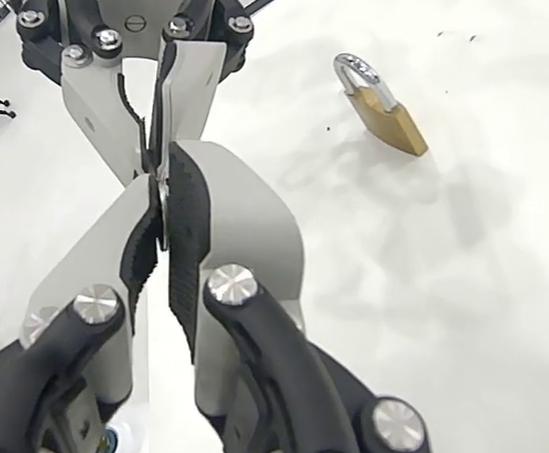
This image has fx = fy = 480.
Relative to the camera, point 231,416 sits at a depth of 9.1 centimeters.
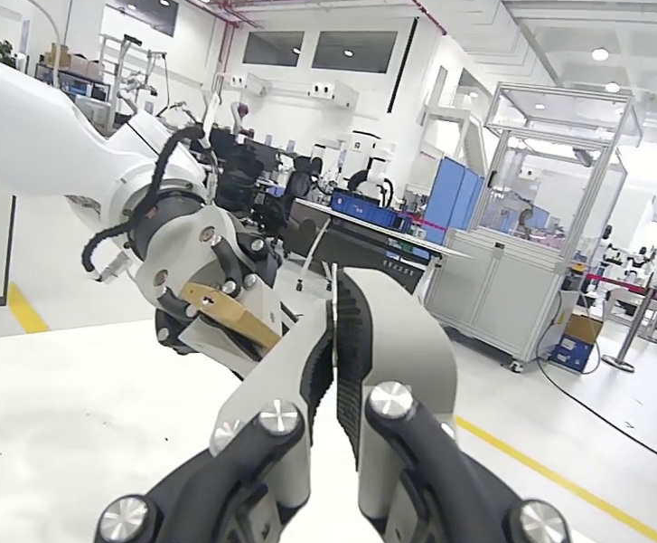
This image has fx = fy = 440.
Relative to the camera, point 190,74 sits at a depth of 727.2 centimeters.
